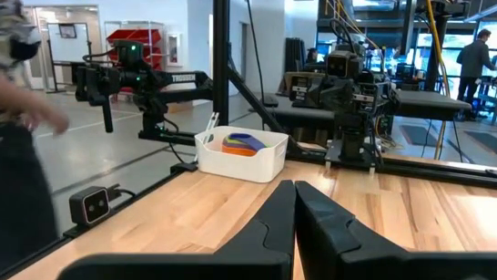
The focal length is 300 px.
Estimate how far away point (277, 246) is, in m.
0.060
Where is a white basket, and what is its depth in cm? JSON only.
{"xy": [258, 169], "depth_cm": 63.2}
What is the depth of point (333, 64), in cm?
58.8
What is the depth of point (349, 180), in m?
0.671
